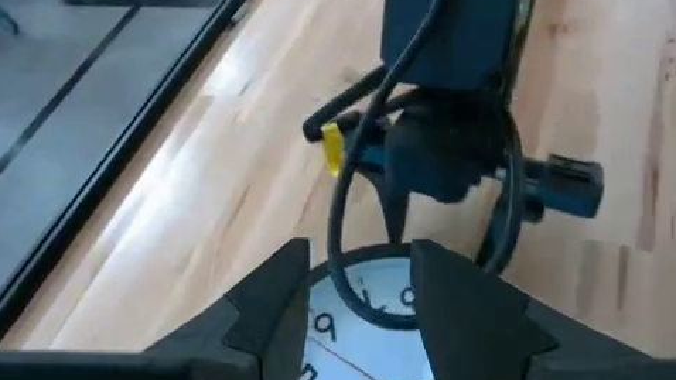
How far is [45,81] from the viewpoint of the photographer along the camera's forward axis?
213.0 cm

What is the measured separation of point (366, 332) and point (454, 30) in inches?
8.82

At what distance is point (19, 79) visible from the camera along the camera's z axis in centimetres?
220.2

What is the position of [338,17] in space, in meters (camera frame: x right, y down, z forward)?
(0.000, -0.213, 0.561)

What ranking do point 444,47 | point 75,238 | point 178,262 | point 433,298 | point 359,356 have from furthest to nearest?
point 75,238 > point 178,262 > point 359,356 > point 444,47 > point 433,298

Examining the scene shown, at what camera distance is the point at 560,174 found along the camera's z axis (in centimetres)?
27.0

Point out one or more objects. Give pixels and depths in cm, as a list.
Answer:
- small yellow tag (333, 147): 30.3 cm

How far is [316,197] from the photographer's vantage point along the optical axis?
0.42 meters

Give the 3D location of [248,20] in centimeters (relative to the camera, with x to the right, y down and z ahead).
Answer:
(-12.1, -22.8, 60.5)

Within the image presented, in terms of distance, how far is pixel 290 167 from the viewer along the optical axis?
1.460 feet

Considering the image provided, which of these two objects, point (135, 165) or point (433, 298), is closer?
point (433, 298)

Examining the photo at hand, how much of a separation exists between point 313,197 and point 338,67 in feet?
0.56

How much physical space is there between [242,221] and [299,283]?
349mm

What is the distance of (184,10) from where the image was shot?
2.15 m

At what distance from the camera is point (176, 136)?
510mm

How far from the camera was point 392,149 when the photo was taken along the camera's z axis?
0.25 m

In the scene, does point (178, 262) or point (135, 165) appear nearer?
point (178, 262)

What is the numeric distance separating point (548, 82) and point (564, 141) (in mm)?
72
